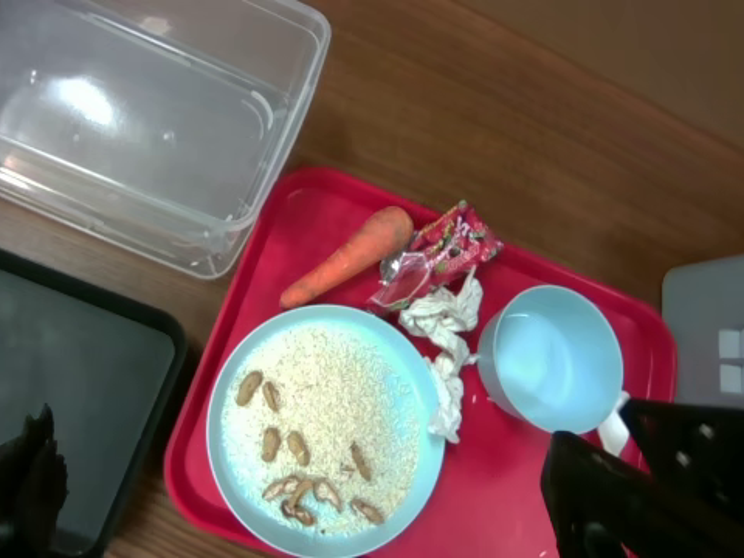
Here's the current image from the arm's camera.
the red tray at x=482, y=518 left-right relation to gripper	right
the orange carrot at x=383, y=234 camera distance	16.2 inches
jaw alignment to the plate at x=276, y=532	0.7 inches left, then 9.8 inches down
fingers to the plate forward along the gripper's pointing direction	6.8 inches
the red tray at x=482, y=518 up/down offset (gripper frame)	11.0 inches down
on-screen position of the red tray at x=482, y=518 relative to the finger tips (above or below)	below
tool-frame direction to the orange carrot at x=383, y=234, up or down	down
